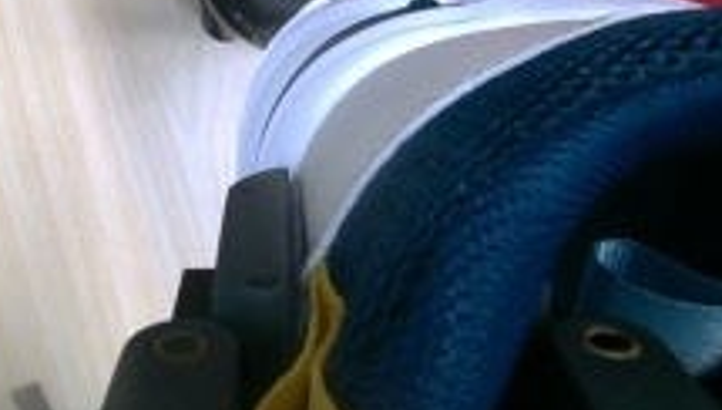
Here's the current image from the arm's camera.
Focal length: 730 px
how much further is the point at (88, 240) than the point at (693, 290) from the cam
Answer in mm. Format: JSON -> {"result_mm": 397}
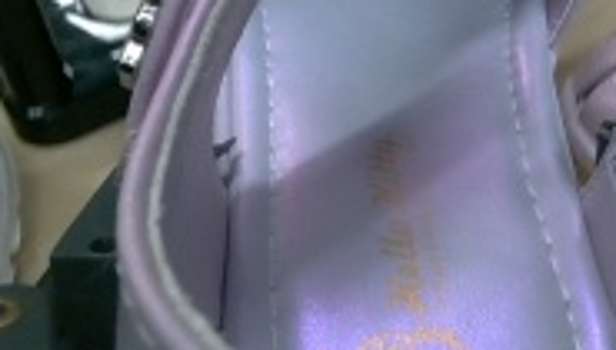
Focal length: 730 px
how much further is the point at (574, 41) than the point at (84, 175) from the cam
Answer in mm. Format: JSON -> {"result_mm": 34}
